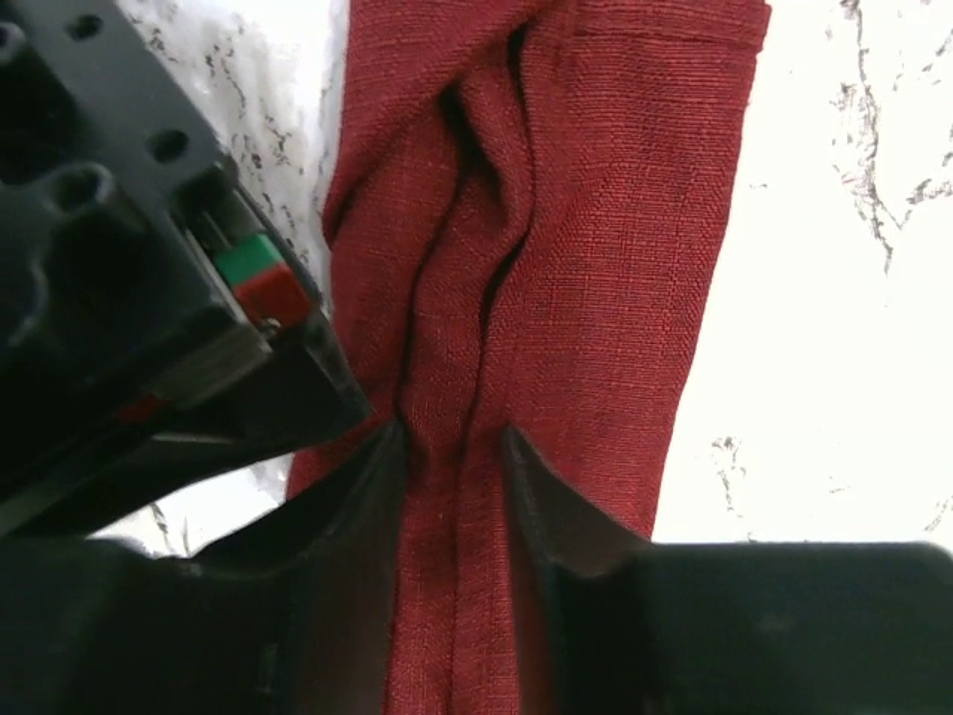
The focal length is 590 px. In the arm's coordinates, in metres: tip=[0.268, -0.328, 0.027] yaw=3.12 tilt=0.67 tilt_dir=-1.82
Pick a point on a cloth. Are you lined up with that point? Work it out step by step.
Cloth: pixel (530, 200)
Going straight down, the gripper lands at: (455, 438)
Offset right in the image ≈ 0.017 m
Offset up in the image ≈ 0.057 m
Image right, in the arm's axes = (cos(yaw), sin(yaw)) = (cos(3.12), sin(3.12)) = (-1.000, 0.022)
Image up, in the arm's axes = (-sin(yaw), cos(yaw)) = (-0.022, -1.000)
Move = offset right * image right + offset up * image up = 0.017 * (-1.000, 0.022) + 0.057 * (-0.022, -1.000) = (-0.018, -0.057) m
Target = tip + move = (0.268, -0.328) + (-0.018, -0.057) = (0.250, -0.385) m
Length of the move = sqrt((-0.018)^2 + (-0.057)^2) = 0.060 m
Lined up (within 0.02 m)? 0.060 >= 0.02, so no
